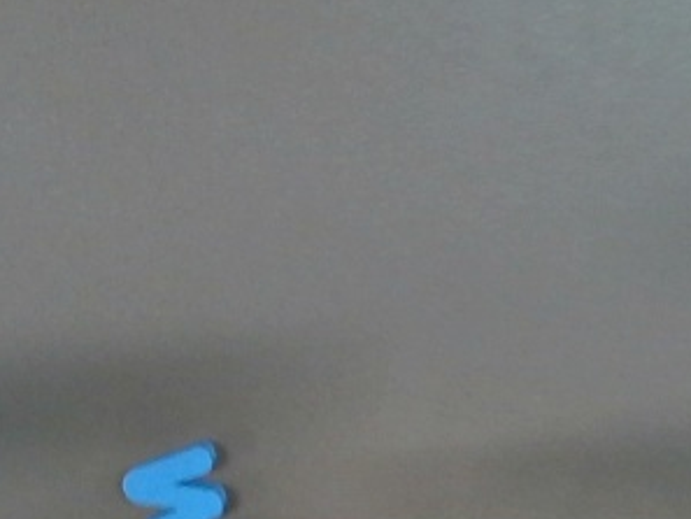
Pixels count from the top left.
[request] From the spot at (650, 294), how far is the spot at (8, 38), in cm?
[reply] Close to 20.9 cm.
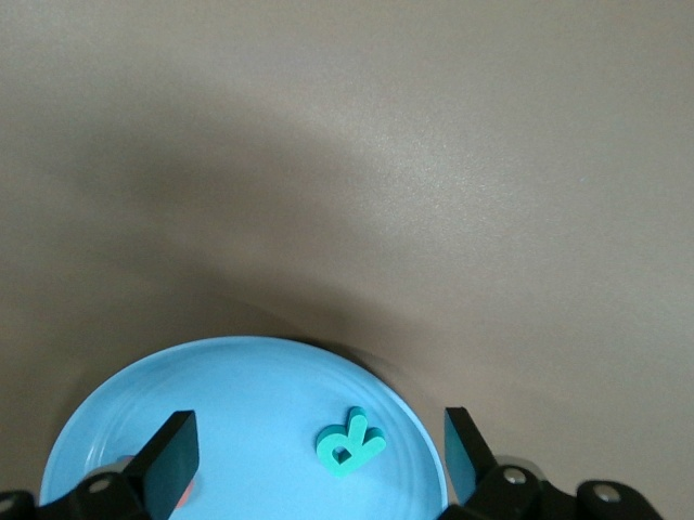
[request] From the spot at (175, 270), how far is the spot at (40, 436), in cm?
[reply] Close to 11.5 cm.
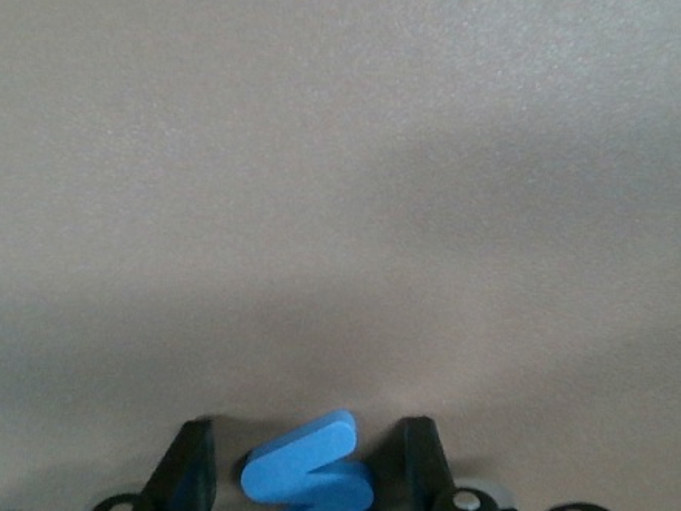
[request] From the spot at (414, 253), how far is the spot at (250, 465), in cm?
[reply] Close to 6.8 cm.
